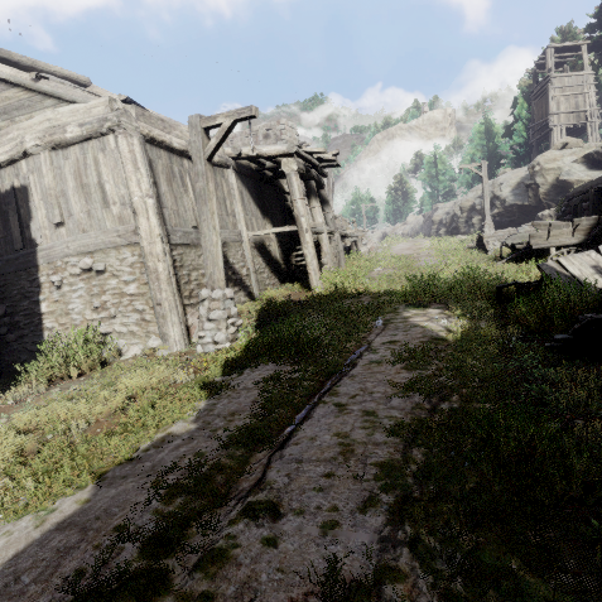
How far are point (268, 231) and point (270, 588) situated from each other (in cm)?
1200

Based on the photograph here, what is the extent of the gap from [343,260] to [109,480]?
1456cm

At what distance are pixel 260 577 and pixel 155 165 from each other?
934 cm

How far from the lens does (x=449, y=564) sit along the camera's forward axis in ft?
8.13

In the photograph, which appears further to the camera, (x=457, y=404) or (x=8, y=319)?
(x=8, y=319)

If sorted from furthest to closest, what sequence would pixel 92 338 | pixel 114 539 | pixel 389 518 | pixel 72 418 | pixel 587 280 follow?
1. pixel 92 338
2. pixel 587 280
3. pixel 72 418
4. pixel 114 539
5. pixel 389 518

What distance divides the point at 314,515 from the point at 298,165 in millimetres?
12017

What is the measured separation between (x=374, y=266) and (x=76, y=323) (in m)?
11.3

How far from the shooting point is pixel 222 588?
8.66ft

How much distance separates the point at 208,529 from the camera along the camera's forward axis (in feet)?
10.6

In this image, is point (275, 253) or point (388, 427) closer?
point (388, 427)

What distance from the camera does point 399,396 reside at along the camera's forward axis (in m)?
4.69

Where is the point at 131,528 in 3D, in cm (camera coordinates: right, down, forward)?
(-131, 179, 336)

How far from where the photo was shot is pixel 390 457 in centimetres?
361

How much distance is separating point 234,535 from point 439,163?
65.7 metres

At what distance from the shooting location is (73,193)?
9408 millimetres

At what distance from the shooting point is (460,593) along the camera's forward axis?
7.57 feet

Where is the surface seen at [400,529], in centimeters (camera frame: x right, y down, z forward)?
(70, 157, 278)

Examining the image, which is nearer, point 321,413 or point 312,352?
point 321,413

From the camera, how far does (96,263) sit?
31.0ft

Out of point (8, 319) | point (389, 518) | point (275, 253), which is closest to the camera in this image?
point (389, 518)

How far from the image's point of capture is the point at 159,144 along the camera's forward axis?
1010 centimetres

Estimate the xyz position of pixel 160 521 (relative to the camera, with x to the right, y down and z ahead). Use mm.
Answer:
(-1100, 1761, 3390)
